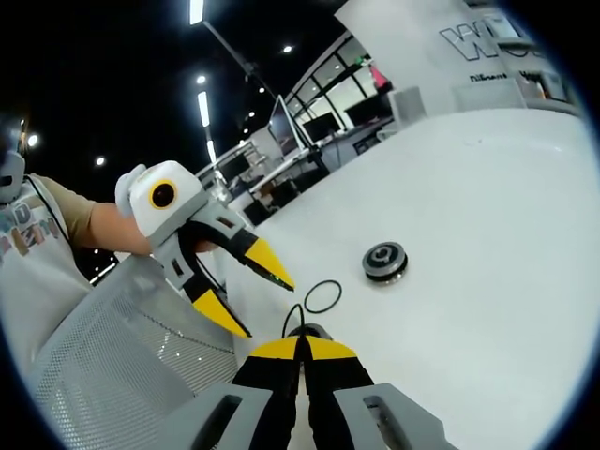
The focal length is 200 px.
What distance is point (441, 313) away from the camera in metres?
0.110

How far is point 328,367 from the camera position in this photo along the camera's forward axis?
7.1cm

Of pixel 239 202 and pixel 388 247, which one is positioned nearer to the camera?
pixel 388 247

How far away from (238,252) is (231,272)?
0.899ft

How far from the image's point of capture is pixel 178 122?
7.539 feet

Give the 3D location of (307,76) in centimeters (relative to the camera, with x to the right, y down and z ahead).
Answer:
(9.5, -307.4, 280.8)

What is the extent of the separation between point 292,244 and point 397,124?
1481 mm

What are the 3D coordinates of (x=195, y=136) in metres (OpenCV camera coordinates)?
(-2.031, -1.977, 3.032)

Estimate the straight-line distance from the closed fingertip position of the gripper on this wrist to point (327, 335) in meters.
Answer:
0.024

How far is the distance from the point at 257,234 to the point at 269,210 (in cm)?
289.5

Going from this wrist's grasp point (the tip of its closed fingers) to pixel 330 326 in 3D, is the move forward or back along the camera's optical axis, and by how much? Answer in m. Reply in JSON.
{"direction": "forward", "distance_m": 0.035}

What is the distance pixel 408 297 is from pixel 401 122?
5.211 ft

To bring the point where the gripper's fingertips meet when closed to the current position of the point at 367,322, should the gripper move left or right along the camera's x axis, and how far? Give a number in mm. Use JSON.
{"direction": "right", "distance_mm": 49}

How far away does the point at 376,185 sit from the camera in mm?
369

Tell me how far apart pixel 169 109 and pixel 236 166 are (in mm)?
1506

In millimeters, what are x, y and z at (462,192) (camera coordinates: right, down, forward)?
(212, -63, 194)

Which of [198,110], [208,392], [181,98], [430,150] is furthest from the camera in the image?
[198,110]

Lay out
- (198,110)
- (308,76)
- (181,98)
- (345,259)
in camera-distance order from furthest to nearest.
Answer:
(308,76) > (198,110) > (181,98) > (345,259)

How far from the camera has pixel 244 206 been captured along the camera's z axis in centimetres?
319.3

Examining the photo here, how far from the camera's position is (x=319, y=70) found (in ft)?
8.708

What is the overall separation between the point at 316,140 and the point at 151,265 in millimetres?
2353

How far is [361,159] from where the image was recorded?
622mm

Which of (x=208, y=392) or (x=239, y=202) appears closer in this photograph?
(x=208, y=392)

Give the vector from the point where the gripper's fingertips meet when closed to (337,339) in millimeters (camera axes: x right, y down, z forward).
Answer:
(24, 20, 20)

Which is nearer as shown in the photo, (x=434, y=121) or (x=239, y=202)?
(x=434, y=121)

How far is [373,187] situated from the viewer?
1.195ft

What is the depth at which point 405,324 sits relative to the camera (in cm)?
12.2
